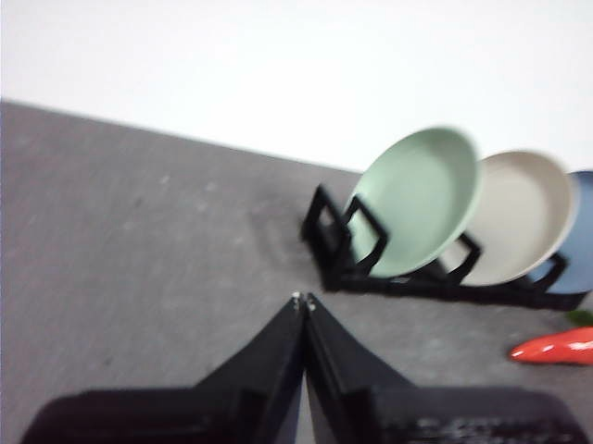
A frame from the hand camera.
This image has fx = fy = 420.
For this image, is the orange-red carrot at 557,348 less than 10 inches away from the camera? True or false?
false
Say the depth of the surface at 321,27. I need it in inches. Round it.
The distance between the lens and the surface at 321,27 is 28 inches.
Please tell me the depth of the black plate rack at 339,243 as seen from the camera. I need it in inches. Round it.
The range from the camera to the black plate rack at 339,243 is 18 inches.
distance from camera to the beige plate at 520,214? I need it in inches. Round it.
In camera coordinates, the beige plate at 520,214 has a depth of 22 inches.
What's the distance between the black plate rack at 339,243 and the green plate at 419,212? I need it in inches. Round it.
The vector from the black plate rack at 339,243 to the green plate at 419,212 has a length of 5 inches.
